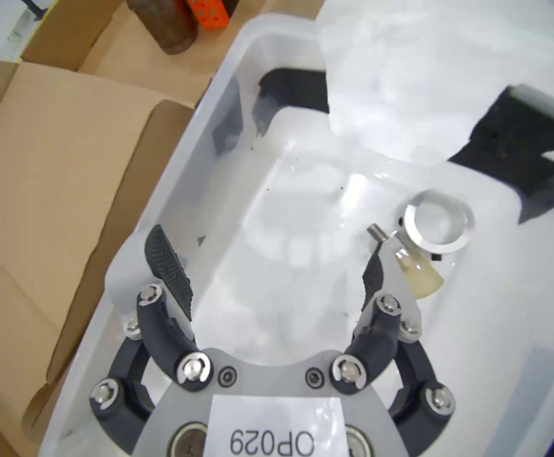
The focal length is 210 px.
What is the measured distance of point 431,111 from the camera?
0.174 metres

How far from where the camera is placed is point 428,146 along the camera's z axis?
0.171 m

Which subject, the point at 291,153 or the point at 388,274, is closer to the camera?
the point at 388,274

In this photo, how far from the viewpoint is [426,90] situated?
177 mm

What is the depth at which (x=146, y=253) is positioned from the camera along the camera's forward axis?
0.091 meters

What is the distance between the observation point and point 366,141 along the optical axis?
0.181 metres

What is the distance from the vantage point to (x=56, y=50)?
241 mm

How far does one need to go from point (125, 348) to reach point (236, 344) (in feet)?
0.392

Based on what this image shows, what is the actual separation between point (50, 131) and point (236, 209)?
0.632ft

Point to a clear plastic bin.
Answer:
(242, 83)

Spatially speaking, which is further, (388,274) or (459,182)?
(459,182)

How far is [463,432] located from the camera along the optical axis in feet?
0.461

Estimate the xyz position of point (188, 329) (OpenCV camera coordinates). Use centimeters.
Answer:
(-3.2, 3.8, 8.1)

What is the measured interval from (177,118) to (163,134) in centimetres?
1.6

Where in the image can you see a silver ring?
(437, 221)

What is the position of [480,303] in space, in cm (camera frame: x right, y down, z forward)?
(16.6, 5.5, 15.1)

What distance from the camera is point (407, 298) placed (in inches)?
3.45

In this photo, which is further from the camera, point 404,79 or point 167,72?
point 167,72

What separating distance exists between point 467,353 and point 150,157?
284mm
